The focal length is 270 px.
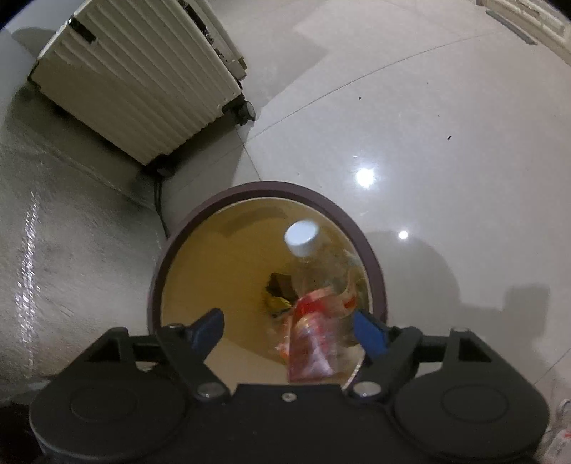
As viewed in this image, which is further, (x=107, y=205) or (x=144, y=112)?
(x=144, y=112)

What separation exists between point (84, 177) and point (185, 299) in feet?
1.272

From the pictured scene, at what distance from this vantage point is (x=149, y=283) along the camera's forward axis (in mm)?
478

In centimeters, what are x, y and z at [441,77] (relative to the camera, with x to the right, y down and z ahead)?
(38.7, -44.0, 50.0)

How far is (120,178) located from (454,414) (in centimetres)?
71.3

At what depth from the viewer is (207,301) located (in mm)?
340

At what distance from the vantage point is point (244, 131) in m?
0.657

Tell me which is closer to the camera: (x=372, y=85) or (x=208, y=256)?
(x=208, y=256)

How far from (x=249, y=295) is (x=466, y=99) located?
660 millimetres

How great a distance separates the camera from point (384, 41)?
0.596m

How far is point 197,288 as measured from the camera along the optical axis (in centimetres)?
32.4

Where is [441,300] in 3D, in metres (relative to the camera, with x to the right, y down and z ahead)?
(0.256, 0.089, 0.395)

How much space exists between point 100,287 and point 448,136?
2.391 feet

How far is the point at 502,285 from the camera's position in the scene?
0.357m

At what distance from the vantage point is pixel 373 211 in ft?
1.576

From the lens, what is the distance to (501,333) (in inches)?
13.24

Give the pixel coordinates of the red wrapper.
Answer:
(311,343)

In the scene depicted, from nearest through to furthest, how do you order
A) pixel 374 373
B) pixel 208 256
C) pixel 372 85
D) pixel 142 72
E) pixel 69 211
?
pixel 374 373 < pixel 208 256 < pixel 69 211 < pixel 142 72 < pixel 372 85
